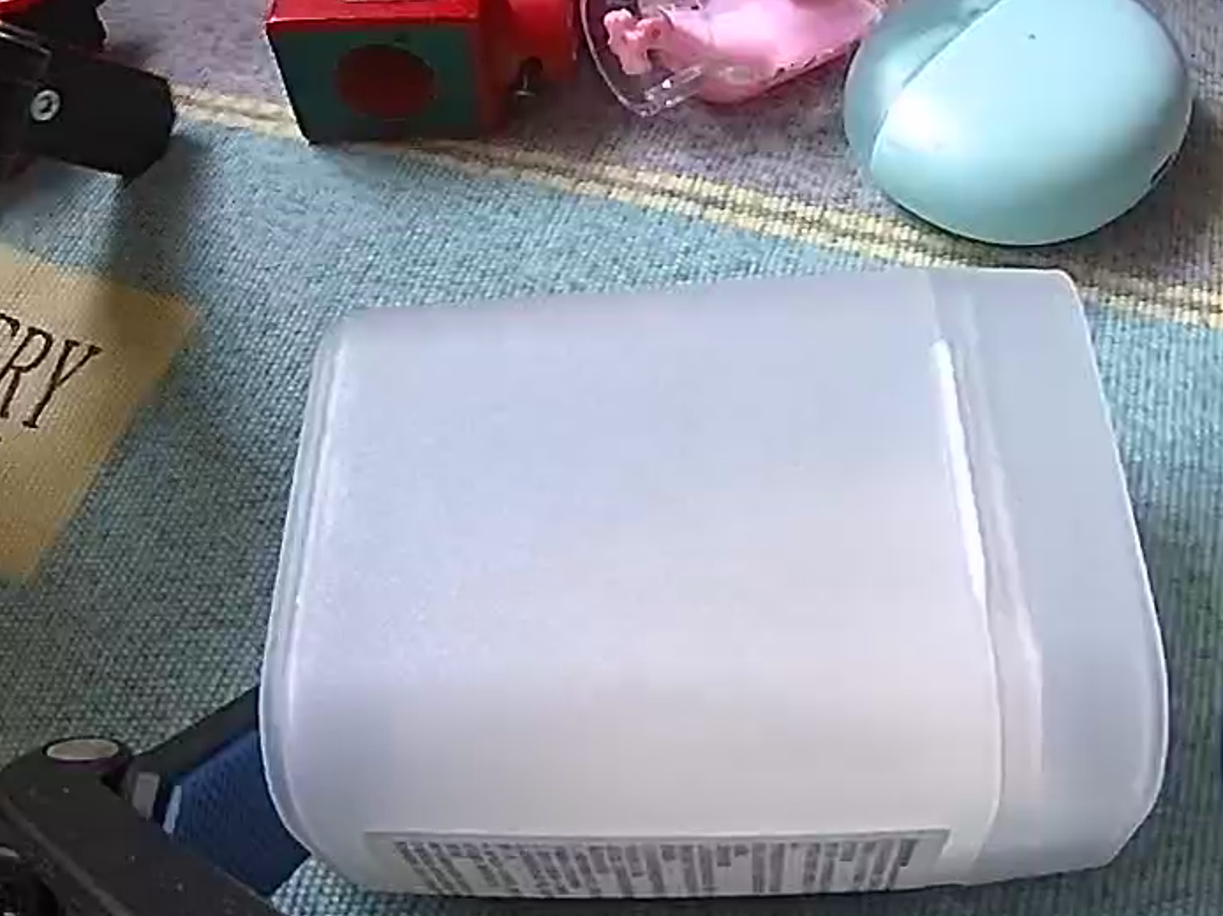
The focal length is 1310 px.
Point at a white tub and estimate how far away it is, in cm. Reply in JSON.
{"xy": [695, 575], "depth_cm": 11.0}
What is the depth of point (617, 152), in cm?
20.8
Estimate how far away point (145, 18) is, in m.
0.232
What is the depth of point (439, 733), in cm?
10.3
